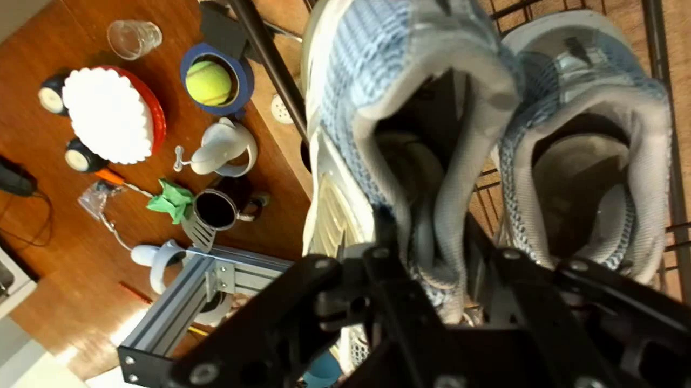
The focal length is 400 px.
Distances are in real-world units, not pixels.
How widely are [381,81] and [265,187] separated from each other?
0.600 meters

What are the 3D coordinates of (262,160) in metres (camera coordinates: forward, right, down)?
(0.671, -0.146, -0.059)

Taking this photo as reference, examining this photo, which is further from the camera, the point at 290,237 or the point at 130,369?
the point at 290,237

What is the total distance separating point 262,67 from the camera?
587mm

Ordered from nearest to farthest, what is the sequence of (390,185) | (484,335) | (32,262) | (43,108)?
1. (484,335)
2. (390,185)
3. (43,108)
4. (32,262)

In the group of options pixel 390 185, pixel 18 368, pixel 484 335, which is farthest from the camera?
pixel 18 368

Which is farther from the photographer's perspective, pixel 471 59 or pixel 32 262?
pixel 32 262

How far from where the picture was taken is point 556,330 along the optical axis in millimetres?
85

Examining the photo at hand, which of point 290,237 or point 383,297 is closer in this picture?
point 383,297

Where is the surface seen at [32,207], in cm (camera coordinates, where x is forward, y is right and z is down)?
(81.6, -65.0, 2.4)

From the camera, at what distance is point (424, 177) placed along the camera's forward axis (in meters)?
0.164

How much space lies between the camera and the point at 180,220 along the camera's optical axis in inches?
29.18

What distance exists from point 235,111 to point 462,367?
0.595m

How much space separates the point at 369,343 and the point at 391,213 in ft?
0.170

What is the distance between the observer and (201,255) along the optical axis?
0.752m

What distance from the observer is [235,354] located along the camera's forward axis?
85 millimetres

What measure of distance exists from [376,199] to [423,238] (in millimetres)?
24

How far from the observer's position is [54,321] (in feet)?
3.287

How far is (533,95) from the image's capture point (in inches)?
6.54

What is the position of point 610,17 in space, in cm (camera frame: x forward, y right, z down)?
(47.8, 31.6, -21.5)

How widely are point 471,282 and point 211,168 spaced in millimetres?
501

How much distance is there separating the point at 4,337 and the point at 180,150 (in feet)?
5.900

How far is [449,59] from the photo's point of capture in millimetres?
115
